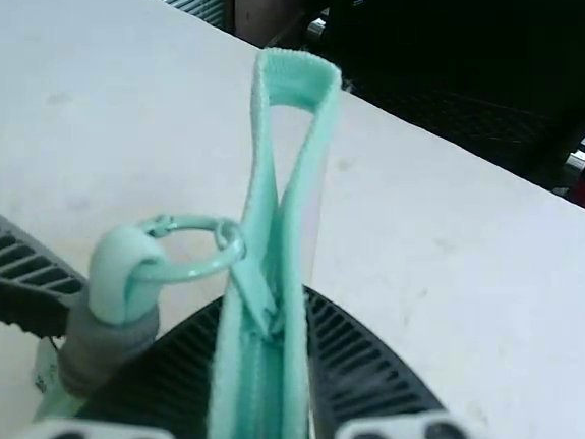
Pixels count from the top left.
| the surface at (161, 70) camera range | 47.1 cm. |
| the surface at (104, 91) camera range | 43.5 cm. |
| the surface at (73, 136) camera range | 38.9 cm. |
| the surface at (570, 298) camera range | 37.8 cm. |
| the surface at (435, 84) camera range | 66.3 cm. |
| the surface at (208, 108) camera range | 44.7 cm. |
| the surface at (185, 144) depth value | 41.2 cm. |
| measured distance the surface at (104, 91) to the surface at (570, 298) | 45.0 cm. |
